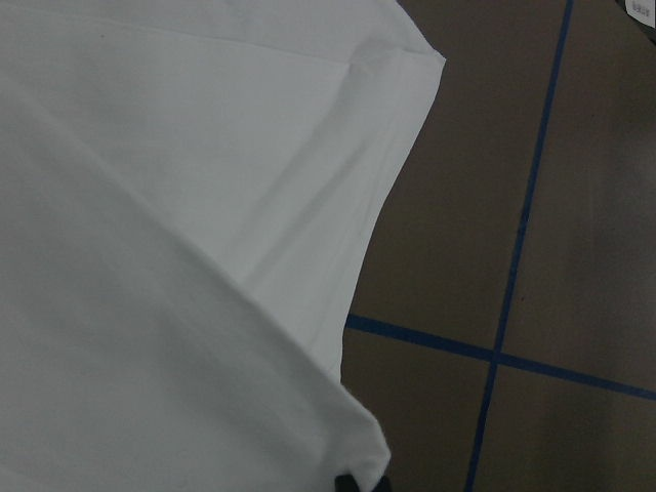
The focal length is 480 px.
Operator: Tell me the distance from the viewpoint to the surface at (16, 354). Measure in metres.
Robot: roughly 0.208 metres
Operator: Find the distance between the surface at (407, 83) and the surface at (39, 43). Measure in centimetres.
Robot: roughly 22.9 centimetres
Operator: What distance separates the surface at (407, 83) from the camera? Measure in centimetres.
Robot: roughly 34.4 centimetres
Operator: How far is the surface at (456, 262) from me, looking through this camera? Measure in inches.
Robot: roughly 15.1 inches
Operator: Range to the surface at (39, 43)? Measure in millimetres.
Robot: roughly 222 millimetres
